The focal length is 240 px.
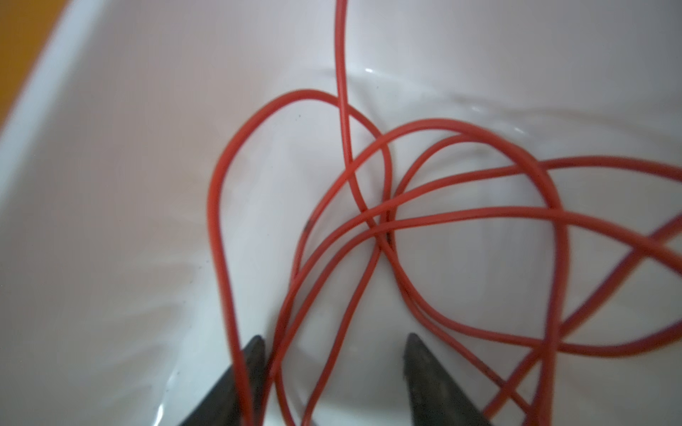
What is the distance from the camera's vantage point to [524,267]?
0.324 ft

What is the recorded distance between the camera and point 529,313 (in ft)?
0.319

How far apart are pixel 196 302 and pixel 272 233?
3.7cm

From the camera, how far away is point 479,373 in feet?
0.317

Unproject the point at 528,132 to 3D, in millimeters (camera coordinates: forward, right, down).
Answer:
(96, 78, -29)

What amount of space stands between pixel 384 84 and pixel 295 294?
8.9 cm

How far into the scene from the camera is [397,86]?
0.099 metres

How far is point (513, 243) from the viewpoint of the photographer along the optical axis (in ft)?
0.327

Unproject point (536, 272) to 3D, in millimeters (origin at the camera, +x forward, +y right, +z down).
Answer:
(98, 83, 24)

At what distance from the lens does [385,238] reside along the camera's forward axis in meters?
0.101

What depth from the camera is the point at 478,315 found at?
0.099 metres

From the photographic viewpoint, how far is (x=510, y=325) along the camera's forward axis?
0.320 feet

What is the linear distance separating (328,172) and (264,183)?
2.7cm

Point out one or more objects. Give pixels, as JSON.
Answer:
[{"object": "red-orange wire", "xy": [384, 221]}]
